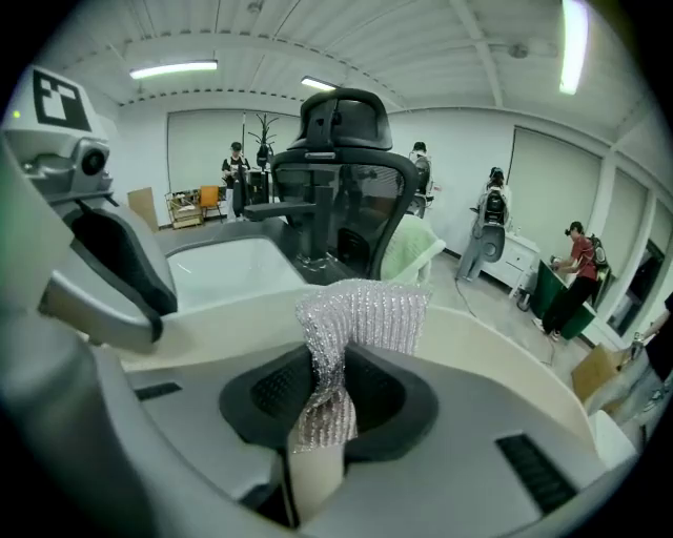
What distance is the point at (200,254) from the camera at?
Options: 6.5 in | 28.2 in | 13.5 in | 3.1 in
13.5 in

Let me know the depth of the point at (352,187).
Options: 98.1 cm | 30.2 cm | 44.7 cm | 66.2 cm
44.7 cm

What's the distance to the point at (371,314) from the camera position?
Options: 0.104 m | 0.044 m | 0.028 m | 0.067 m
0.104 m

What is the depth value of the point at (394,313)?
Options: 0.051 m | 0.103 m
0.103 m

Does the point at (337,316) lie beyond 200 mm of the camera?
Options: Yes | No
No

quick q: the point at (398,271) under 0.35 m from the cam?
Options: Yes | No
No

